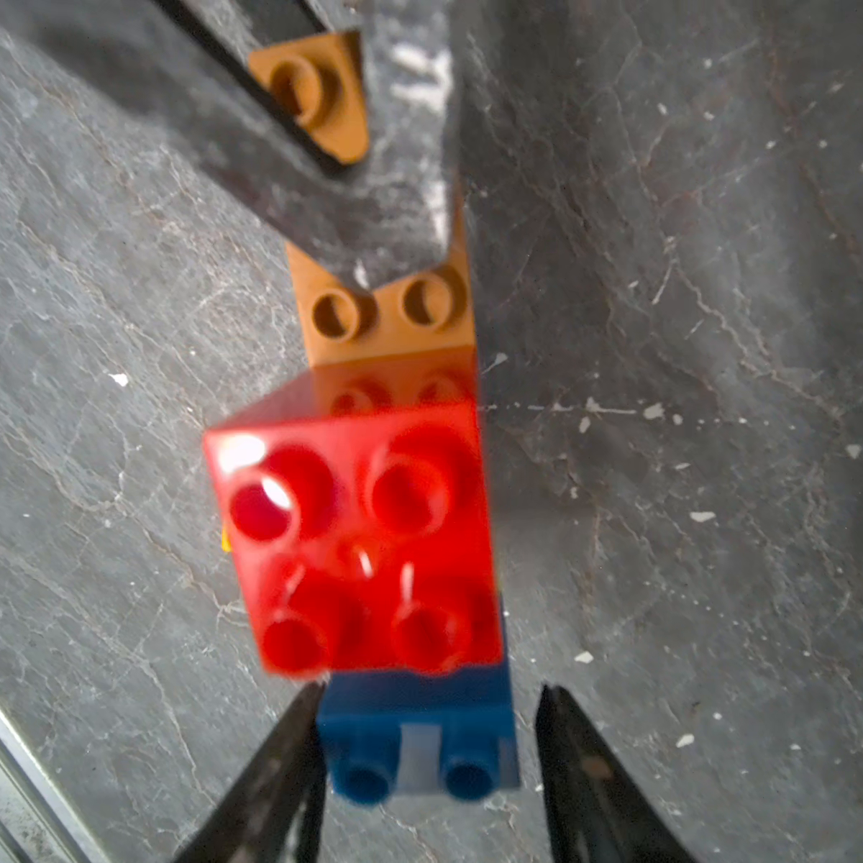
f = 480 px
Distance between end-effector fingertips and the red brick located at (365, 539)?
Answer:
5.6 centimeters
